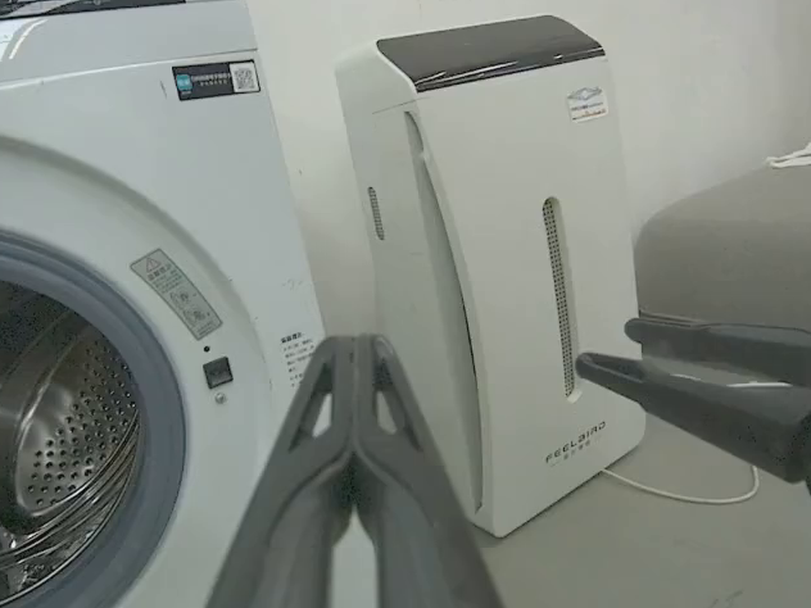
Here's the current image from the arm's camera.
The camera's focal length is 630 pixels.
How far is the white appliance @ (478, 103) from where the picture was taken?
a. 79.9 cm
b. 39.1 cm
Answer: a.
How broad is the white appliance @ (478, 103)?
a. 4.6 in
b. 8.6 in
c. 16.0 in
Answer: c.
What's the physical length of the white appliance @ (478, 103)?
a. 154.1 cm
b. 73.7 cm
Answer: b.
